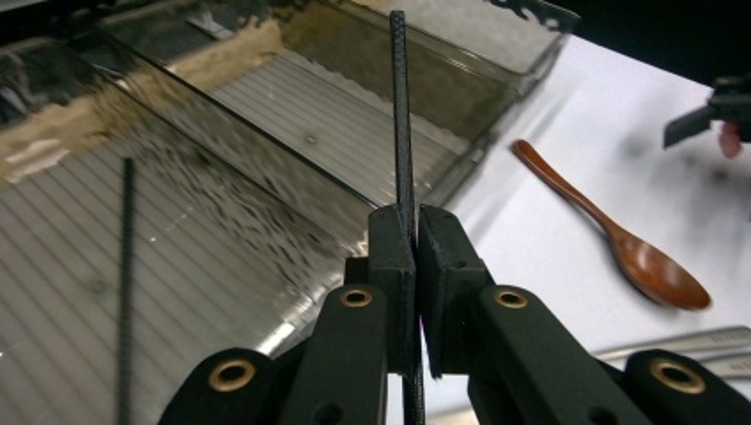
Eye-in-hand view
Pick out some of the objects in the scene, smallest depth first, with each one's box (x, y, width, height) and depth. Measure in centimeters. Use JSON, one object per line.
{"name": "silver metal utensil", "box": [593, 326, 158, 35], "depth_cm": 24.0}
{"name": "clear plastic tray", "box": [0, 39, 354, 386], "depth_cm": 24.0}
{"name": "brown wooden spoon", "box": [512, 140, 198, 170], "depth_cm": 25.1}

